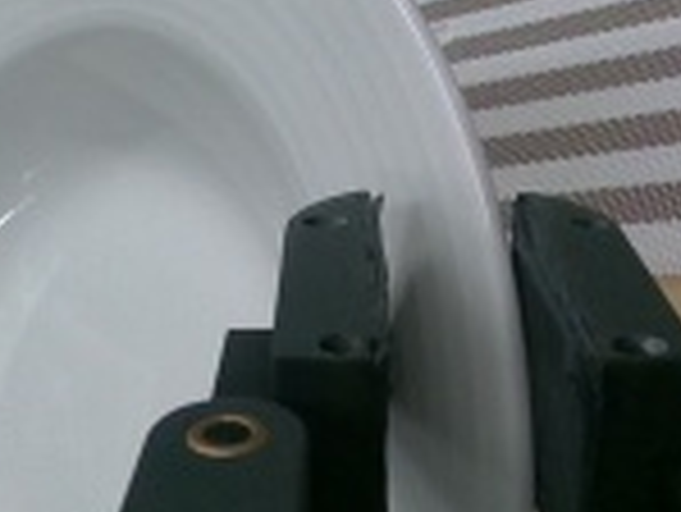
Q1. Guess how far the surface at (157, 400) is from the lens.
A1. 17.8 centimeters.

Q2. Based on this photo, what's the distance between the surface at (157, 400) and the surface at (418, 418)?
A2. 9.4 centimeters.

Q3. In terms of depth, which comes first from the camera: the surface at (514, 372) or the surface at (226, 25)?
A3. The surface at (514, 372).

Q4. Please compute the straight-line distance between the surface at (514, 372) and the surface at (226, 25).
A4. 7.6 centimeters.

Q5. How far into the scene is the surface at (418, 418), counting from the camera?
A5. 9.4 centimeters.

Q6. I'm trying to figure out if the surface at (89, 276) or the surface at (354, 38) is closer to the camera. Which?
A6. The surface at (354, 38).

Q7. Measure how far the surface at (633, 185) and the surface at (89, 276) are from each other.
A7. 12.1 centimeters.

